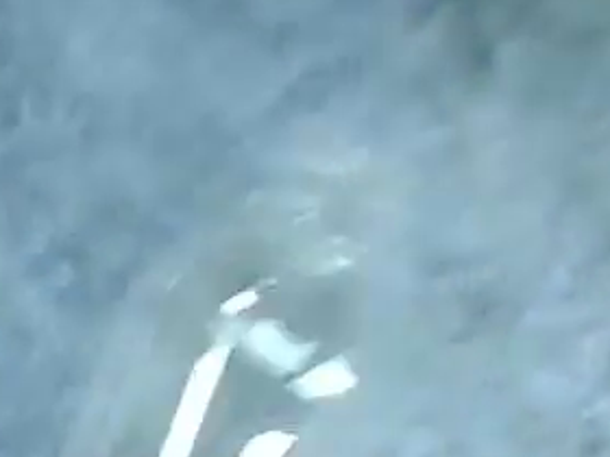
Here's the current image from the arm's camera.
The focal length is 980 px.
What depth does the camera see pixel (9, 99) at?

14.1 cm.

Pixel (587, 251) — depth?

15.5 cm.

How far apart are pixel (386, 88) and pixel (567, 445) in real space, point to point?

6.9 cm.

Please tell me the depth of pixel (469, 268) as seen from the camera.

15.5 cm.

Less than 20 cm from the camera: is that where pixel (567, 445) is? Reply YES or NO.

YES.

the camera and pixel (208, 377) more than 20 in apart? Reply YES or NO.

NO.

